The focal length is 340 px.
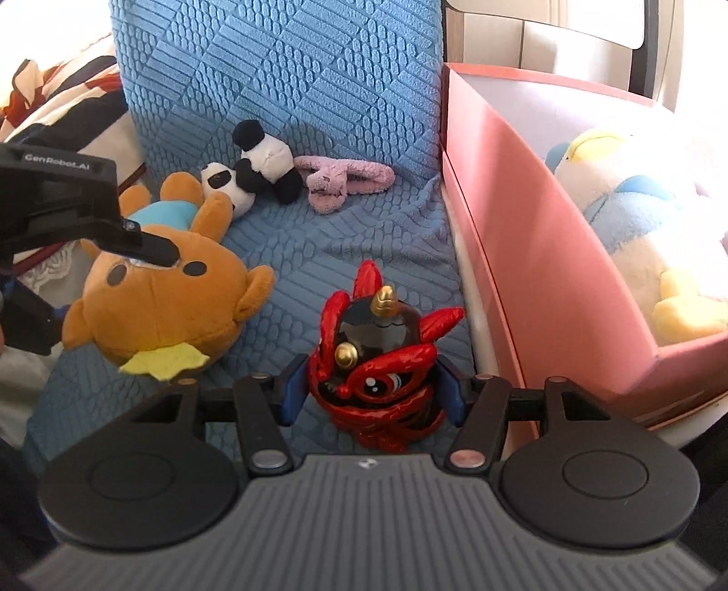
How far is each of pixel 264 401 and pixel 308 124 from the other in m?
0.276

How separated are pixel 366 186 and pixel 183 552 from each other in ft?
0.947

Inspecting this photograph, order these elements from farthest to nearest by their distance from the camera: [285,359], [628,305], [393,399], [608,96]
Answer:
[608,96] > [285,359] > [393,399] > [628,305]

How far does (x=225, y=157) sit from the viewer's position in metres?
0.313

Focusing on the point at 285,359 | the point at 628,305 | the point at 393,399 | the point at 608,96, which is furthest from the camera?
the point at 608,96

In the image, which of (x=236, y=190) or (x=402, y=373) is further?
(x=236, y=190)

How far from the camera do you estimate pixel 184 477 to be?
0.157 feet

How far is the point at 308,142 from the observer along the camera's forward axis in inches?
11.59

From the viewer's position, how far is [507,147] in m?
0.146

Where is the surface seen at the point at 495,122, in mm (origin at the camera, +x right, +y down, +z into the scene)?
(65, -91, 156)

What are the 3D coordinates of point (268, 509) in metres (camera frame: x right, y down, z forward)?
(-0.017, 0.035, 0.045)

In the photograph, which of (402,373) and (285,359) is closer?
(402,373)

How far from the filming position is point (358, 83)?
0.253 meters

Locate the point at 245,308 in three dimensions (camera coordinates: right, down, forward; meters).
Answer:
(-0.065, 0.008, 0.162)

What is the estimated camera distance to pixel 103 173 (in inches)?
3.50

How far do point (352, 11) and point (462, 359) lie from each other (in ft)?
0.919

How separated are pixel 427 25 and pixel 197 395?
0.284 m

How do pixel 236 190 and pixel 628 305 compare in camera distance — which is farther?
pixel 236 190

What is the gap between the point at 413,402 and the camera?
0.116 meters

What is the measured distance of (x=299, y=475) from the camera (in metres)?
0.054

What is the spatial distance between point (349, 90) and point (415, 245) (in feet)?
0.497

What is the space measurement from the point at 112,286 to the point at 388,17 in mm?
270

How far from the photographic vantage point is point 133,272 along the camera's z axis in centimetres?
12.9
